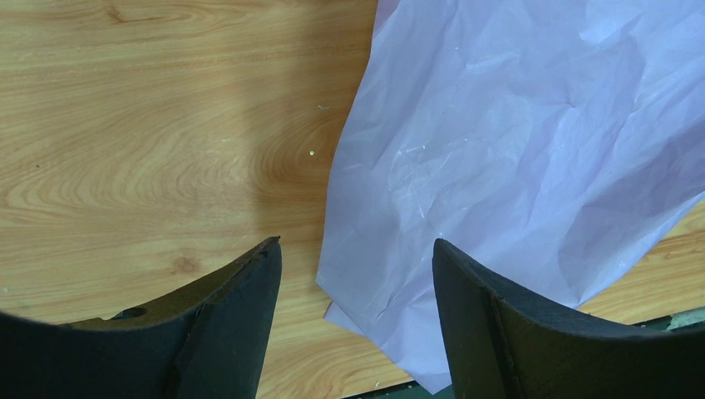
### Roughly how far is the spot at (x=234, y=221) from the spot at (x=28, y=34) in the actual scene? Tell me briefly.
13.8 centimeters

### what depth is the spot at (x=247, y=280) at
Answer in a sentence.
It's about 10.1 centimeters away.

### please estimate depth for the spot at (x=385, y=299)
Tell me briefly.
Somewhere near 17.7 centimeters.

### Distance of the spot at (x=638, y=204) from the lens? Answer in a sentence.
I'd say 19.1 centimeters.

### Ranking the spot at (x=511, y=178) and the spot at (x=355, y=144) by distance from the camera, which comes out farther? Answer in a sentence.
That would be the spot at (x=511, y=178).

### What's the z-distance of the spot at (x=234, y=221) from the camera? Tell me briefly.
Around 21.6 centimeters.

### In this picture, how far from the camera is the spot at (x=28, y=34)? Tell me briefly.
Roughly 18.1 centimeters from the viewpoint.

### How much is the distance from the spot at (x=385, y=299) to the spot at (x=247, y=280)? Answer in a sentence.
I get 9.2 centimeters.

